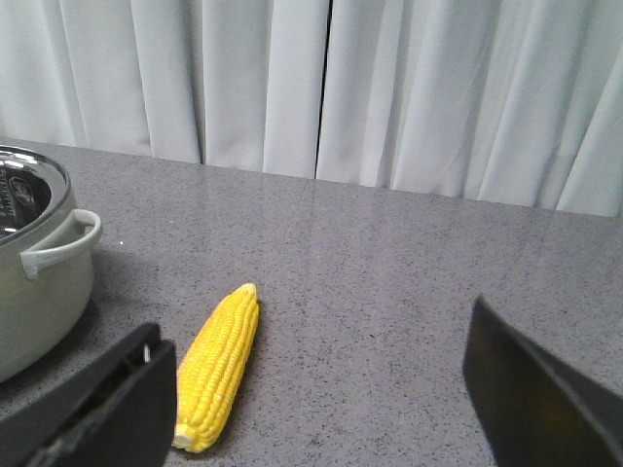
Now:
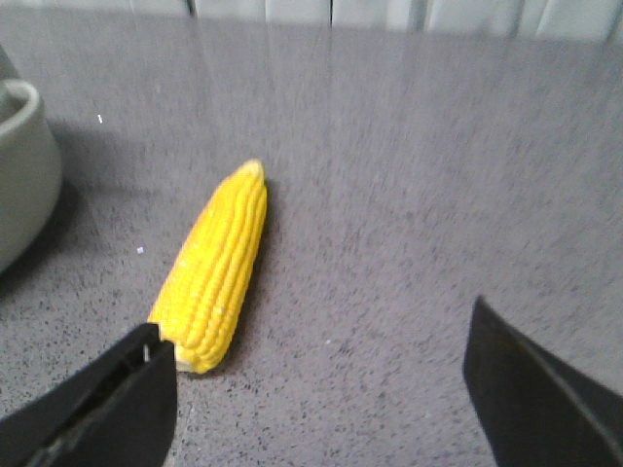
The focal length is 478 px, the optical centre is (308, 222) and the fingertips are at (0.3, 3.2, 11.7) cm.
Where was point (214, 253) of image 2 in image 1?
[217, 352]
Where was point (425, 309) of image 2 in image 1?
[382, 413]
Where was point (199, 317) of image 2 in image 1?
[203, 400]
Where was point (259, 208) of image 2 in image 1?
[253, 320]
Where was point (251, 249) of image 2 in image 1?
[245, 352]
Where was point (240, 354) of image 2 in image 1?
[229, 441]
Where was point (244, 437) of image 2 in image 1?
out of view
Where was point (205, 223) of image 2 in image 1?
[210, 328]
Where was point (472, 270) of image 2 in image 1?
[420, 383]
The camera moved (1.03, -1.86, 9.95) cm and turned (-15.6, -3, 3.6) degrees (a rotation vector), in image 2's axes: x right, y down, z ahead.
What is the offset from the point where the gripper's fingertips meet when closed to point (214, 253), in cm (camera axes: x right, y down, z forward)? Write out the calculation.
Match in image 1: (217, 352)
Lens distortion: small
With the camera's turn undone = (217, 352) rotated by (15.6, 3, -3.6) degrees = (250, 223)
Disparity in x = 250 - 214 = 36 px
Pixels from centre = 250 - 308 = -58 px
Depth = (focal length * move right - pixels from centre * move ahead) / disparity = (478 * 1.03 - (-58) * 9.95) / 36 = (492.34 - (-577.1)) / 36 = 1069.44 / 36 = 29.7 cm
Right of the camera = (x - centre x) * depth / focal length = (214 - 308) * 29.7 / 478 = -5.8 cm
Down from the camera = (y - centre y) * depth / focal length = (253 - 222) * 29.7 / 478 = 1.9 cm
Offset = (right, down, depth) - fingertips = (-5.8, 1.9, 29.7) - (0.3, 3.2, 11.7) = (-6.1, -1.3, 18.0) cm
If I closed now, would that point be between the fingertips? no
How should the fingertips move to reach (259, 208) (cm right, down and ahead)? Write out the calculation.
Match in image 1: (253, 320)
Lens distortion: small
With the camera's turn undone = (253, 320) rotated by (15.6, 3, -3.6) degrees = (281, 191)
Disparity in x = 281 - 259 = 22 px
Pixels from centre = 281 - 308 = -27 px
Depth = (focal length * move right - pixels from centre * move ahead) / disparity = (478 * 1.03 - (-27) * 9.95) / 22 = (492.34 - (-268.65)) / 22 = 760.99 / 22 = 34.6 cm
Right of the camera = (x - centre x) * depth / focal length = (259 - 308) * 34.6 / 478 = -3.5 cm
Down from the camera = (y - centre y) * depth / focal length = (208 - 222) * 34.6 / 478 = -1.0 cm
Offset = (right, down, depth) - fingertips = (-3.5, -1.0, 34.6) - (0.3, 3.2, 11.7) = (-3.8, -4.2, 22.9) cm
If I closed now, would that point be between the fingertips? no
